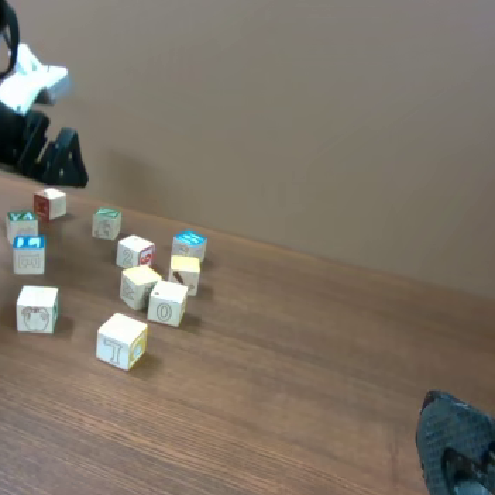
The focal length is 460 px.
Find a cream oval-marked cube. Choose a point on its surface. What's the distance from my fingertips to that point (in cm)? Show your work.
Where the fingertips would meet: pixel (196, 412), depth: about 9.5 cm
Cream oval-marked cube: pixel (121, 344), depth: about 35.6 cm
Forward = object depth - fingertip depth = 35.6 - 9.5 = 26.1 cm
Right of the fingertips: about -5.8 cm
Down from the fingertips: about 4.4 cm
Straight-line distance = sqrt(forward^2 + right^2 + down^2) = sqrt(26.1^2 + (-5.8)^2 + 4.4^2) = 27.1 cm
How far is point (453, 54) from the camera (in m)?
0.49
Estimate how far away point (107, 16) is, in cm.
57.9
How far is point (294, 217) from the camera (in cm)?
61.4
